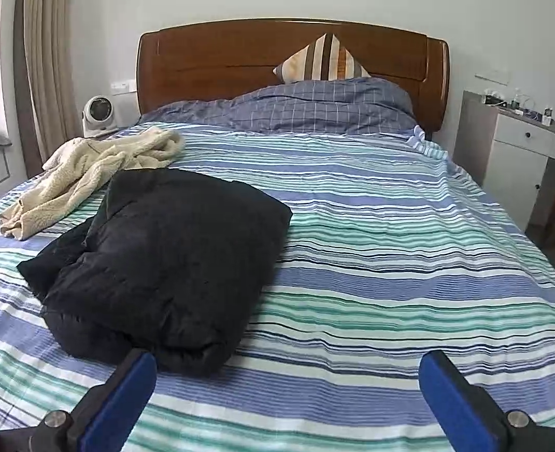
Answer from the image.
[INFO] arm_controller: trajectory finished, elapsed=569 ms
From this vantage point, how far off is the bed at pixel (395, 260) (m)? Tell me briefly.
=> Around 0.51 metres.
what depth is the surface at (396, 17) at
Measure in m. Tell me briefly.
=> Close to 1.46 metres.
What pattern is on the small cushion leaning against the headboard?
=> It has stripes.
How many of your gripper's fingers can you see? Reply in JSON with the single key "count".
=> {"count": 2}
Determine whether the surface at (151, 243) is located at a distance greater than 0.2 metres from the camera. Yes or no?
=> yes
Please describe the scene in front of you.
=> I'm looking across a bed in a bedroom, with a dark wooden headboard against a pale wall. A folded black padded item and a cream fluffy cloth lie on the left side of the bed. A curtain hangs at the left, and a pale cabinet with small items on top stands at the right.
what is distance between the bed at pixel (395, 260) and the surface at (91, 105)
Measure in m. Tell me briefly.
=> About 2.09 metres.
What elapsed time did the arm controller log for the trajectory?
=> 569 ms
